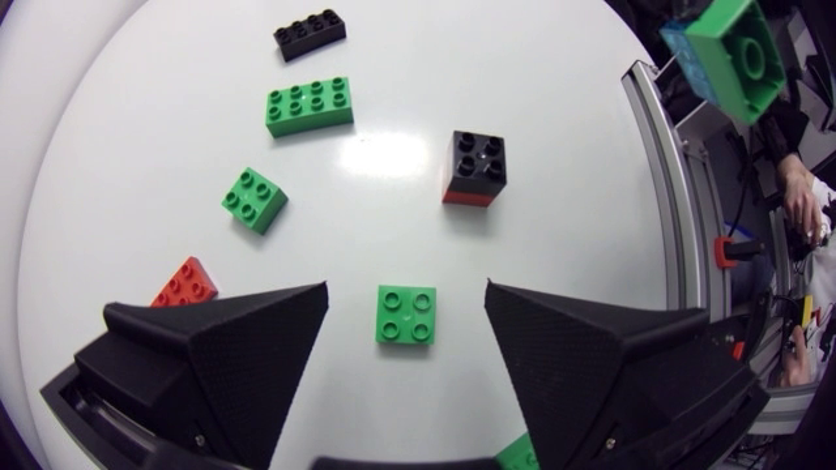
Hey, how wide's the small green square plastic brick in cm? 3.2 centimetres
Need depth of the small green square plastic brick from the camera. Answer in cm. 15.4 centimetres
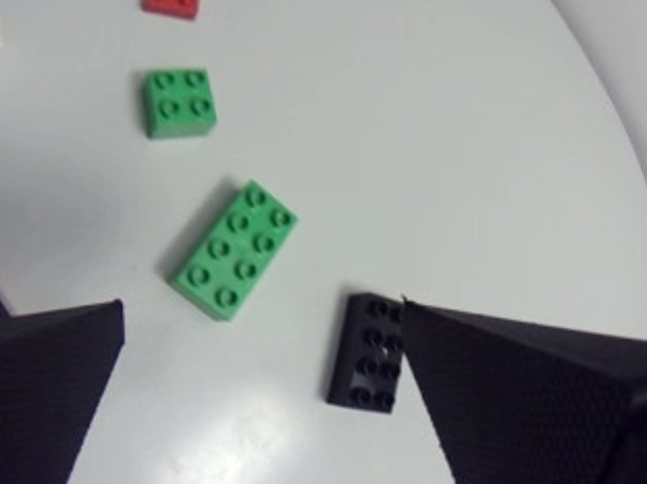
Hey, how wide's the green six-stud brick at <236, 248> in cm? 3.1 centimetres
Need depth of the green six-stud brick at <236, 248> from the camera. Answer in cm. 21.8 centimetres
